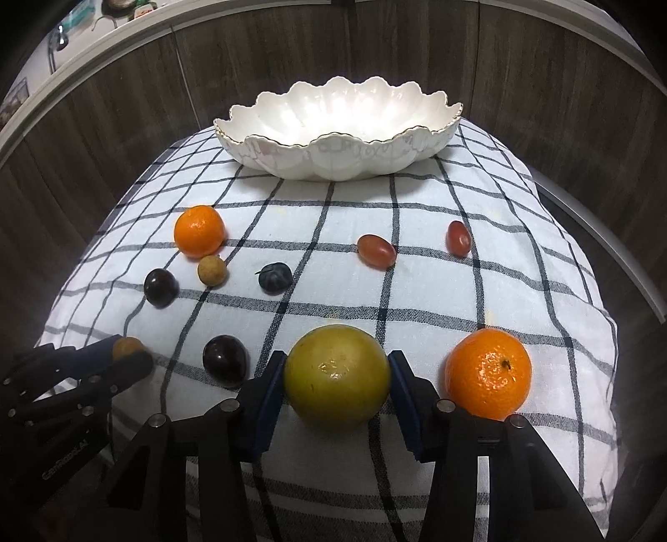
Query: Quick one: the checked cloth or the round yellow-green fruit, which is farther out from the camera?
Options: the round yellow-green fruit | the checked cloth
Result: the checked cloth
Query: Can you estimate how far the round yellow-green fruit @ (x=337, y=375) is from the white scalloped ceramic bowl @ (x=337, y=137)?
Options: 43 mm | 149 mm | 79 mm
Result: 149 mm
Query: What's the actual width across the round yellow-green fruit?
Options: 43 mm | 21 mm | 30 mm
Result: 43 mm
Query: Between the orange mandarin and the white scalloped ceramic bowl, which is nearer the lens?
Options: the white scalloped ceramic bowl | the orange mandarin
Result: the orange mandarin
